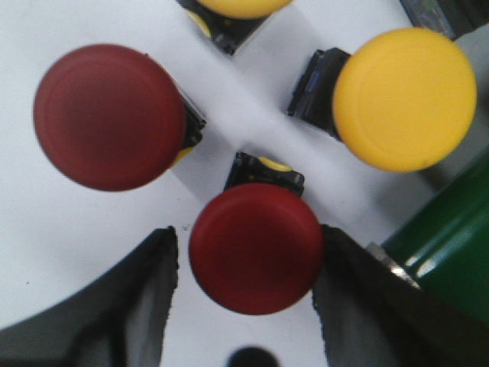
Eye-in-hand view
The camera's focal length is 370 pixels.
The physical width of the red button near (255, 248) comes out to 38mm.
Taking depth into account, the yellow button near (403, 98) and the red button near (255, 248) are 57mm apart.
